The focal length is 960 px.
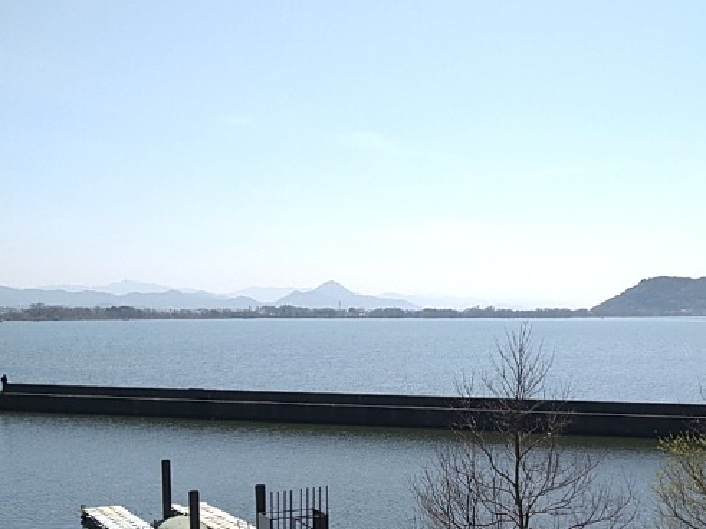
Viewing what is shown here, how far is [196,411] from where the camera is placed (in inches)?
2472

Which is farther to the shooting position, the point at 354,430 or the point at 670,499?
the point at 354,430

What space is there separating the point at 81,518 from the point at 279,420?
27.0m

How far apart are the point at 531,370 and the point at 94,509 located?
20.9 metres

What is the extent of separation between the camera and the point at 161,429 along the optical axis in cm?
5830

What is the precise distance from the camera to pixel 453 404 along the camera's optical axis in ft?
186

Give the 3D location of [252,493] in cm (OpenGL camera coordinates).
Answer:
(-387, -886, -3715)

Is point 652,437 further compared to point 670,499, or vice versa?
point 652,437

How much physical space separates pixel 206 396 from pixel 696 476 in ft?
161

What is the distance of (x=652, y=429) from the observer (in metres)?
50.3

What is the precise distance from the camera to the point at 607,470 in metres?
40.6

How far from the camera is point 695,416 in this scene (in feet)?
165

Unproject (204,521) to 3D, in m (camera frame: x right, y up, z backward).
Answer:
(-4.65, -8.11, -30.44)

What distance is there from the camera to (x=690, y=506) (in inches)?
815

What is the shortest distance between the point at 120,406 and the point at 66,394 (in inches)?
288

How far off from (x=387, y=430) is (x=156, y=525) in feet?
81.5

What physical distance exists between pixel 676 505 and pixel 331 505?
1361cm

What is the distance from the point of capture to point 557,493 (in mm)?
33083

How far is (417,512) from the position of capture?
31.9 meters

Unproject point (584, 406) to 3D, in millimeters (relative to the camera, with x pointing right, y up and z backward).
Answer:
(13568, -8318, -55259)
